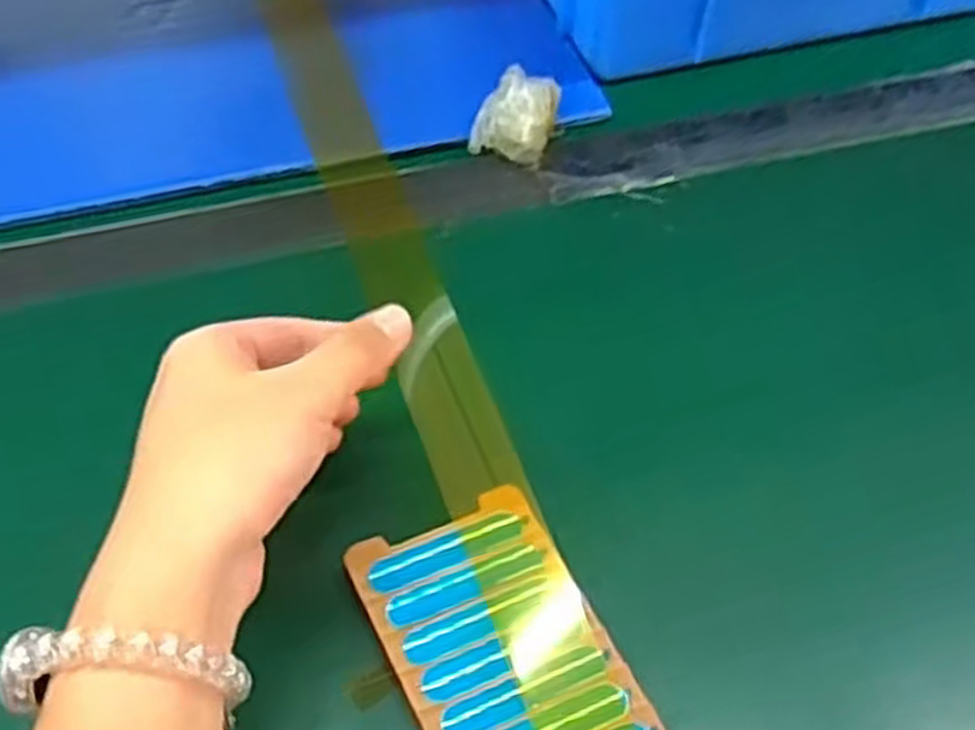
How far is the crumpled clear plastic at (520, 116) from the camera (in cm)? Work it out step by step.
Endpoints: (515, 64), (481, 155)
Physical size ≈ 5.0 cm
Size in pixels = √((515 - 481)² + (155 - 64)²) = 97 px
Focal length ≈ 990 px
Distance = focal length · physical size / size in pixels = 990 · 5.0 / 97 = 51.0 cm
